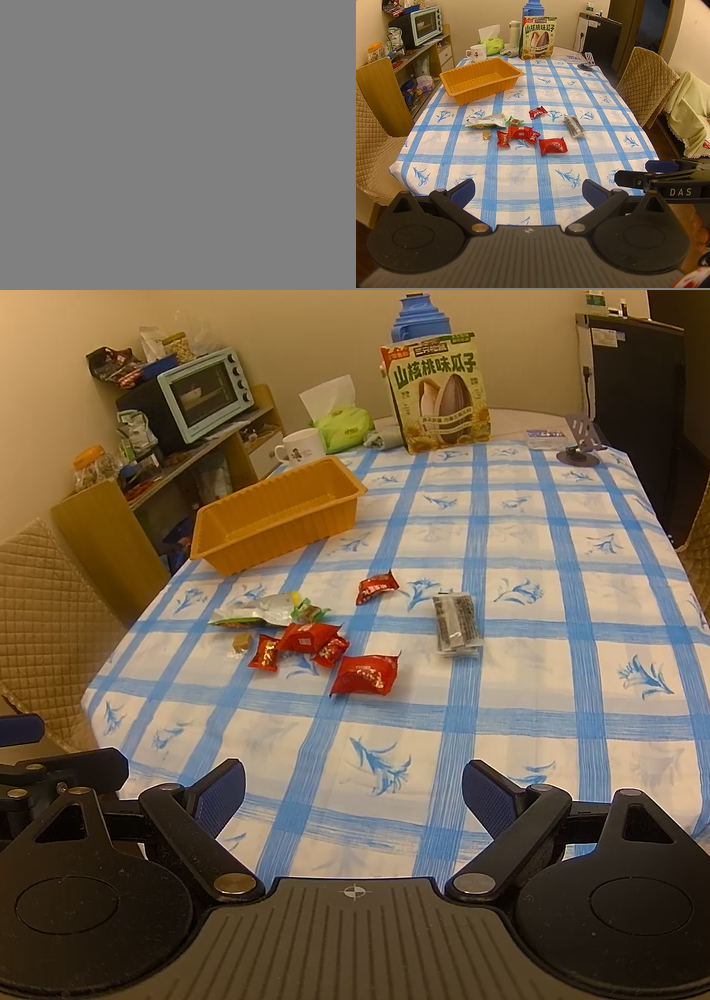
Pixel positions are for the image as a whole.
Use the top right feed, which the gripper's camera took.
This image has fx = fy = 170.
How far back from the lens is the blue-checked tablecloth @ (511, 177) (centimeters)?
approximately 35.6 cm
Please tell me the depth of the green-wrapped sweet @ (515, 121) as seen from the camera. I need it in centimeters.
approximately 45.8 cm
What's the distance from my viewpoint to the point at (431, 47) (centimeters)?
approximately 105.2 cm
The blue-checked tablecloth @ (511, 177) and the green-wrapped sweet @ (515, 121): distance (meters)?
approximately 0.169 m
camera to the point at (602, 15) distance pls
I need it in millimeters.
approximately 1007 mm
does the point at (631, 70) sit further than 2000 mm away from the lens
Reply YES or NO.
NO
